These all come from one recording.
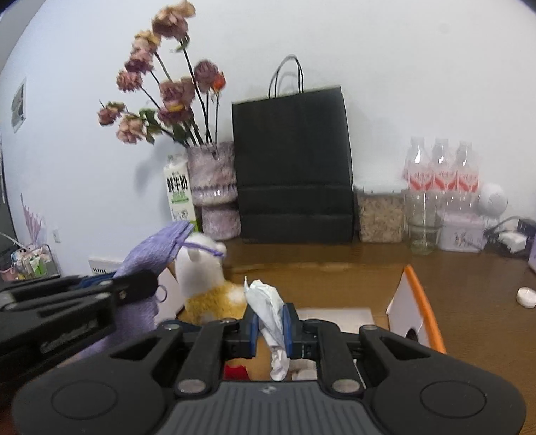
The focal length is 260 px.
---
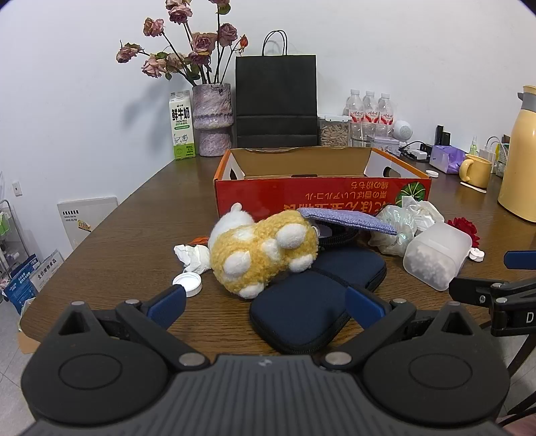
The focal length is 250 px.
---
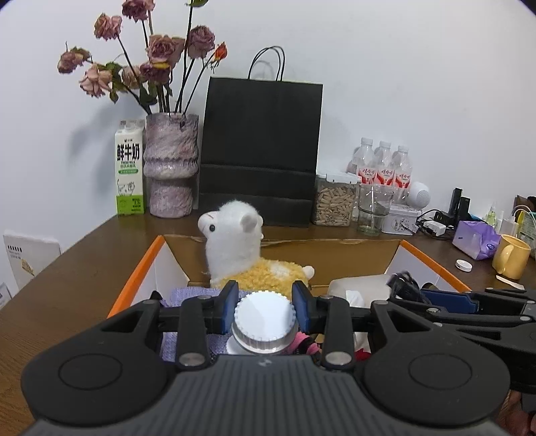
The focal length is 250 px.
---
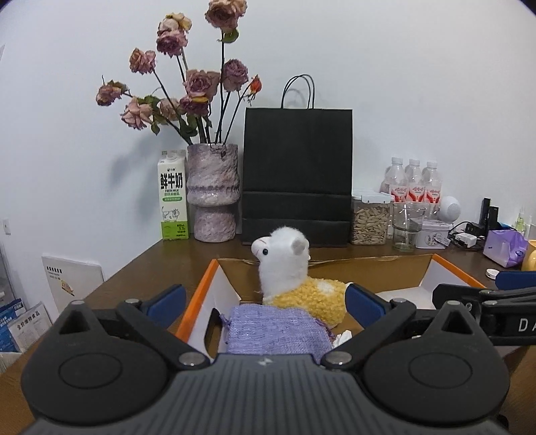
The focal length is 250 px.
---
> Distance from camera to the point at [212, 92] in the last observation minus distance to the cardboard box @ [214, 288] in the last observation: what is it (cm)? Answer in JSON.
{"value_cm": 18.4}
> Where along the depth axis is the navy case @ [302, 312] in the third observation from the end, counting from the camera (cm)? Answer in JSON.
{"value_cm": 18.2}
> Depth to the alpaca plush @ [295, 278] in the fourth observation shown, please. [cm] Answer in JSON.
{"value_cm": 26.9}
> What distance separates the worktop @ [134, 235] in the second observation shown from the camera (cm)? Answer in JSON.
{"value_cm": 35.0}
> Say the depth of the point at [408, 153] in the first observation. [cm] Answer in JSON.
{"value_cm": 53.4}
